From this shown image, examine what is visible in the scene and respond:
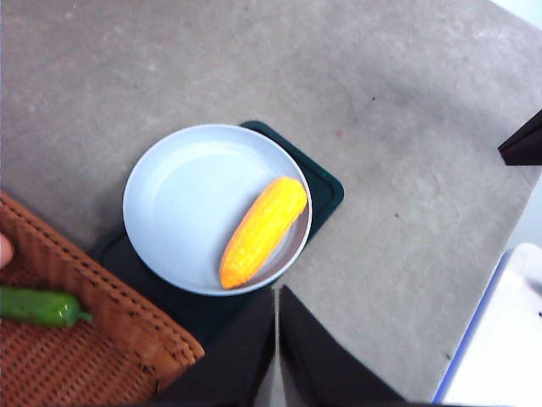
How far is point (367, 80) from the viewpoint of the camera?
586 mm

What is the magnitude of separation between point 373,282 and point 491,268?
0.501 ft

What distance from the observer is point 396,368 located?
396 millimetres

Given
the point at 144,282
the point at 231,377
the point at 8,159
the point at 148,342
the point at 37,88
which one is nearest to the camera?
the point at 231,377

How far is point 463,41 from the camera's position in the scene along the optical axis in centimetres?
66.4

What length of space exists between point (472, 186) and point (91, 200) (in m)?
0.48

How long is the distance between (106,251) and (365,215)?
299 millimetres

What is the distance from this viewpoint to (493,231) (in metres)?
0.49

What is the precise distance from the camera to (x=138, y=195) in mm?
428

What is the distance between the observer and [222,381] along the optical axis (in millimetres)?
72

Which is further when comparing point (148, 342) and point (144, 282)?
point (144, 282)

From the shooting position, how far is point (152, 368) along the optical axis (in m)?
0.35

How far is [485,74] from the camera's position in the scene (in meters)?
0.63

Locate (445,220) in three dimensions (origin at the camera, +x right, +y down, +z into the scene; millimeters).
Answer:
(212, 20, 490)

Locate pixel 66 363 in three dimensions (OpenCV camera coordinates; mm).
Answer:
(-188, 142, 344)

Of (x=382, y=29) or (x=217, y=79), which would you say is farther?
(x=382, y=29)

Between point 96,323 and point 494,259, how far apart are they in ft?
1.48

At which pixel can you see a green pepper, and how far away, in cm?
(38, 306), 33.2 cm
